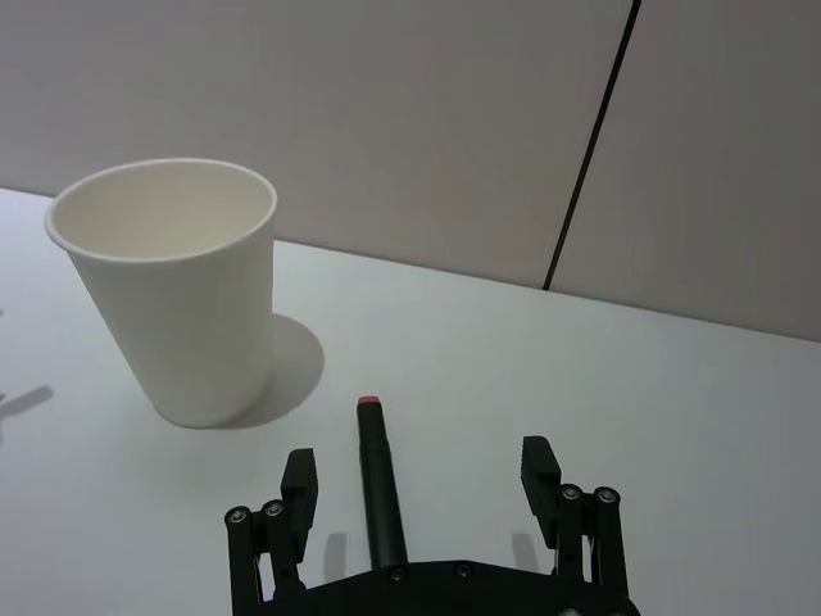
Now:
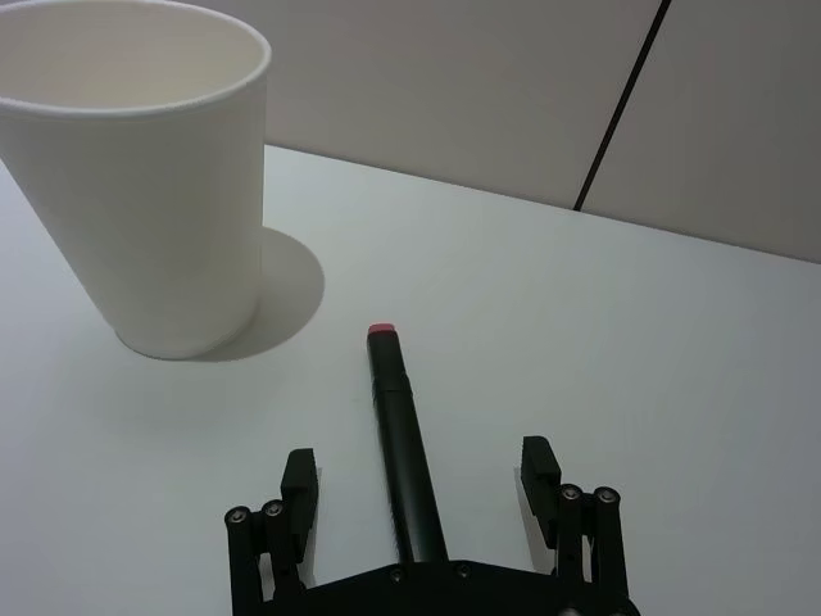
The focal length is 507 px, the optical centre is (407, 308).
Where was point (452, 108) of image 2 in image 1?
[431, 209]
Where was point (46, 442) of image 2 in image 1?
[100, 497]
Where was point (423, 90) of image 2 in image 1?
[407, 196]
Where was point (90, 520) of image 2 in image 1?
[133, 560]
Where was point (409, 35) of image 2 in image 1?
[392, 155]
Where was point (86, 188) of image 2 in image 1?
[145, 306]
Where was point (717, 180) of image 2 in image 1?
[659, 261]
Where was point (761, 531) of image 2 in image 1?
[688, 566]
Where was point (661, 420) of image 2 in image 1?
[606, 472]
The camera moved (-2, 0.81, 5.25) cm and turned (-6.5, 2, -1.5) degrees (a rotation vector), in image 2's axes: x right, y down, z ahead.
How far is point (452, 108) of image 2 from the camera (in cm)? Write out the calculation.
Same point in image 1: (431, 209)
Lens distortion: small
Corrected for the turn = (431, 209) rotated by (6.5, -2, 1.5) degrees = (417, 148)
Shift in y = 148 − 108 = 40 px
Pixels from centre = 148 − 308 = -160 px
Depth = (focal length × move down − pixels from centre × move ahead) ÷ shift = (507 × 0.81 − (-160) × 5.25) ÷ 40 = (410.67 − (-840)) ÷ 40 = 1250.67 ÷ 40 = 31.3 cm
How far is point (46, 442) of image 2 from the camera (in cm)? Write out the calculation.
Same point in image 1: (100, 497)
Lens distortion: small
Corrected for the turn = (100, 497) rotated by (6.5, -2, 1.5) degrees = (82, 429)
Shift in x = 82 − 46 = 36 px
Pixels from centre = 82 − 407 = -325 px
Depth = (focal length × move right − pixels from centre × move ahead) ÷ shift = (507 × (-2) − (-325) × 5.25) ÷ 36 = (-1014 − (-1706.25)) ÷ 36 = 692.25 ÷ 36 = 19.2 cm
